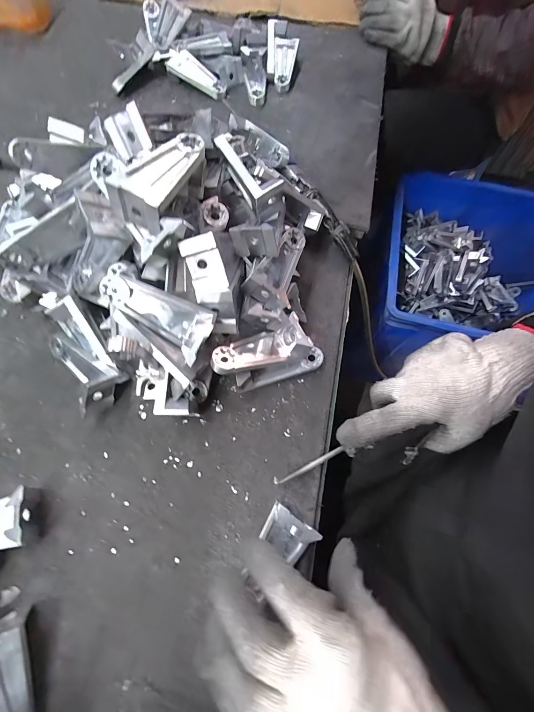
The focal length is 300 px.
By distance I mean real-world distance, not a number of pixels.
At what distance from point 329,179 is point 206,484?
16.54 inches

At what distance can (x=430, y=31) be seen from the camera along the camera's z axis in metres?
0.548

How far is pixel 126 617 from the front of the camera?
0.839ft

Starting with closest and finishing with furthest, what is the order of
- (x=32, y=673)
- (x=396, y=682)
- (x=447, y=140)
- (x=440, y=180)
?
(x=396, y=682) → (x=32, y=673) → (x=447, y=140) → (x=440, y=180)

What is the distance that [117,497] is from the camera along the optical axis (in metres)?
0.285

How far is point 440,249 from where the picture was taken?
724 millimetres

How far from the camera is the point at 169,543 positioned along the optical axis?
0.899 feet

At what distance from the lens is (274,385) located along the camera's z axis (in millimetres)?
329

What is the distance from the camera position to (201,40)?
50.3cm

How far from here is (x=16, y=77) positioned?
18.86 inches

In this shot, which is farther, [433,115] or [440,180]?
[440,180]

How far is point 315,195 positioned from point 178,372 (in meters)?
0.279

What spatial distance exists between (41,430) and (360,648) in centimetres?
32.2

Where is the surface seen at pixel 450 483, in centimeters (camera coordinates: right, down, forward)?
(19.4, 13.4, 32.0)

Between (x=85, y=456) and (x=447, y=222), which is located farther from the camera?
(x=447, y=222)

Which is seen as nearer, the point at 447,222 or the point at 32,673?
the point at 32,673

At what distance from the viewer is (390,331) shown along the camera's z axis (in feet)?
2.026

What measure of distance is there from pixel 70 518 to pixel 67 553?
28 millimetres

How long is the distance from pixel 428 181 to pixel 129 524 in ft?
2.818

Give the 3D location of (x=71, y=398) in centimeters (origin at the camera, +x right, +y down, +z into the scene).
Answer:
(-20.1, 4.4, 31.3)

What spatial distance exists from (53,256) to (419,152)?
711mm

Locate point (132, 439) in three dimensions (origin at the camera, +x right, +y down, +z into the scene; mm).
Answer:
(-134, 83, 304)

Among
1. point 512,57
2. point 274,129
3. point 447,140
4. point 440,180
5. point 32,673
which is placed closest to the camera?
point 32,673
